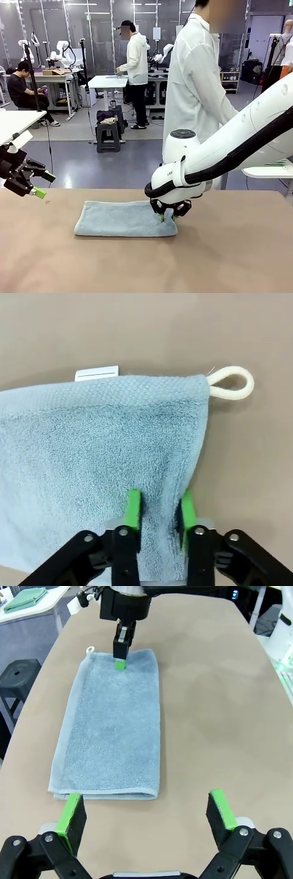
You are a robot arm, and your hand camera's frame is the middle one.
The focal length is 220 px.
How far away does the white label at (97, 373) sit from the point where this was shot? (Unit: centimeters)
14.1 cm.
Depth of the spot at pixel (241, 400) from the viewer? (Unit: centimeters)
Looks like 13.5 cm.
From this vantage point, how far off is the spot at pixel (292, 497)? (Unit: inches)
That's 5.6 in.
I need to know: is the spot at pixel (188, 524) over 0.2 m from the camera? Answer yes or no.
no
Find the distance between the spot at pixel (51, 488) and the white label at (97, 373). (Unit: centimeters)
About 9.0 cm, straight-line.
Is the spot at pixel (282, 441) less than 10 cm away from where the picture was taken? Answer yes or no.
no
